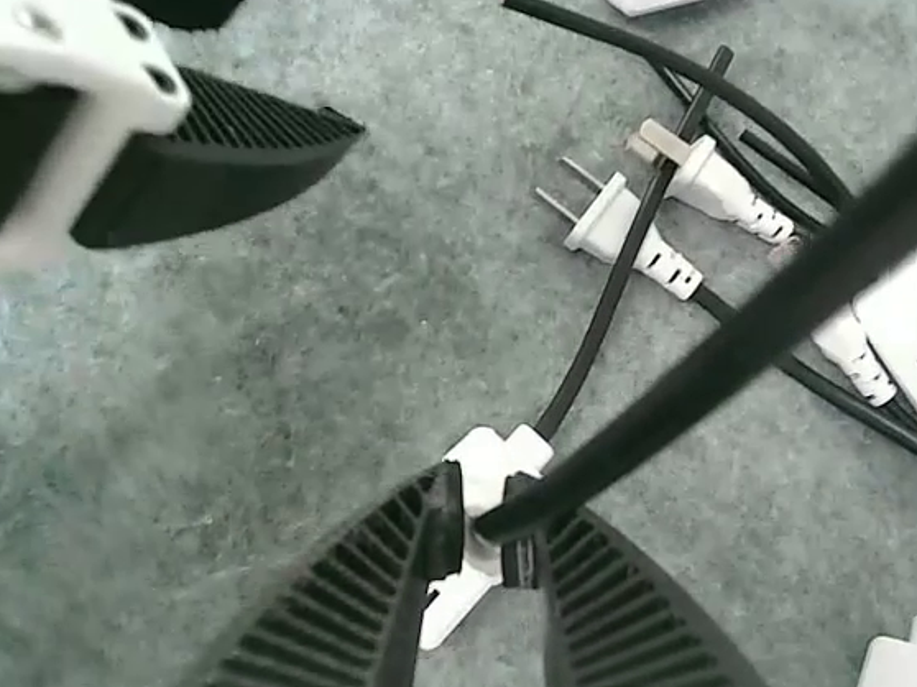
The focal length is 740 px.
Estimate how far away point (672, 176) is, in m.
0.20
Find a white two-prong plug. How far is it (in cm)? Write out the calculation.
Pixel: (709, 184)
Opposite edges: (646, 121), (757, 237)
Size in pixels = √((757 - 646)² + (237 - 121)²) = 161 px
Actual size ≈ 4.5 cm
Distance = focal length × actual size / size in pixels = 740 × 4.5 / 161 = 20.7 cm
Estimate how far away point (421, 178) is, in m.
0.21
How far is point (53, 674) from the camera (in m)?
0.17
